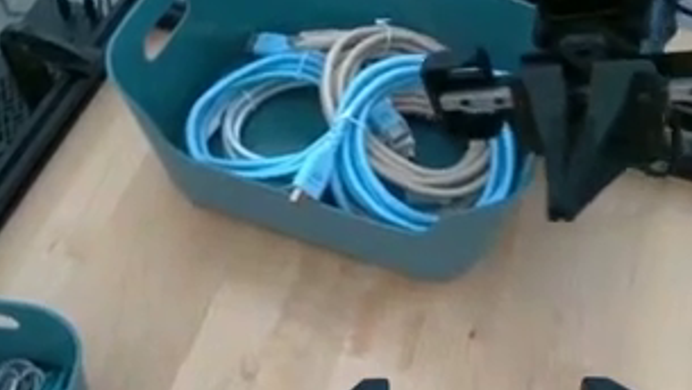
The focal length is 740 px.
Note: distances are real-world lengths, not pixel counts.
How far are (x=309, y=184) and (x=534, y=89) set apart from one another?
165mm

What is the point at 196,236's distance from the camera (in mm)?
535

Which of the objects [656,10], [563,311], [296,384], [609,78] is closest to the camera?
[609,78]

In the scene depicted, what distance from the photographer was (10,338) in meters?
0.435

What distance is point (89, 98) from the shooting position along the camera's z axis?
1.980ft

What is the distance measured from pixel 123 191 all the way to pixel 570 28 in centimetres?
34.0

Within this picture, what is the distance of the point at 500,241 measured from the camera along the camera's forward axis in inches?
21.30

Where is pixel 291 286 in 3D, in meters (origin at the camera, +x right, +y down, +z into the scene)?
(-0.037, 0.065, 0.514)

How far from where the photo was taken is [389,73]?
514 mm

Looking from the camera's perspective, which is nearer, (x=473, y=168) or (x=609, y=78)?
(x=609, y=78)

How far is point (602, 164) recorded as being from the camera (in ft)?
1.128

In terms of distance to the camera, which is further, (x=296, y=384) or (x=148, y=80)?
(x=148, y=80)

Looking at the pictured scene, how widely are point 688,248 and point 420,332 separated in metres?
0.225

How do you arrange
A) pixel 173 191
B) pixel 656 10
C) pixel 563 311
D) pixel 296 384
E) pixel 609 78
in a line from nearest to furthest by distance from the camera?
pixel 609 78 → pixel 656 10 → pixel 296 384 → pixel 563 311 → pixel 173 191

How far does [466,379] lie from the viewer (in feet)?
1.565

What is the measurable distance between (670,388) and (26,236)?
0.458m

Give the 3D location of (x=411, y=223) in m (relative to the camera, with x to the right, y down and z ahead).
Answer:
(0.043, 0.019, 0.472)

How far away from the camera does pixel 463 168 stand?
19.81 inches

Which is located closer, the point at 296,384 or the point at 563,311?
the point at 296,384

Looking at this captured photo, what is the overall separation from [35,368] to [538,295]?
0.333 meters

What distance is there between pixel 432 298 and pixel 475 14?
0.686 ft

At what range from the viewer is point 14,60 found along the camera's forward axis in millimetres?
609

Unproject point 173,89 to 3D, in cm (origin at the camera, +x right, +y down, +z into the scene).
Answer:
(-12.0, -7.3, 54.5)
